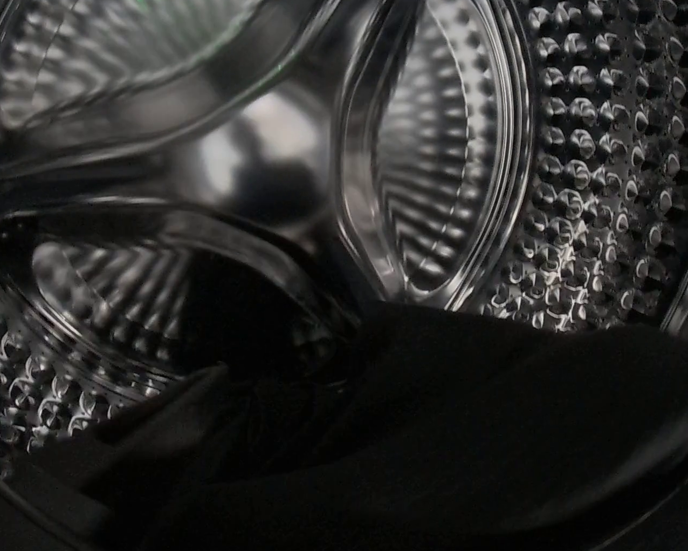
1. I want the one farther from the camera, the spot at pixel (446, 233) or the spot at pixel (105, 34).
The spot at pixel (446, 233)
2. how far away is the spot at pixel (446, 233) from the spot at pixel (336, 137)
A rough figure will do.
6 inches
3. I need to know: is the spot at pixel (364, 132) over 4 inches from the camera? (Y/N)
Y
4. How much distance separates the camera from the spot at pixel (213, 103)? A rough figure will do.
5 inches
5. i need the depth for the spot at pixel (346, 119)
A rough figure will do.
6 inches
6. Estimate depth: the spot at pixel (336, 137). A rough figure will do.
6 inches
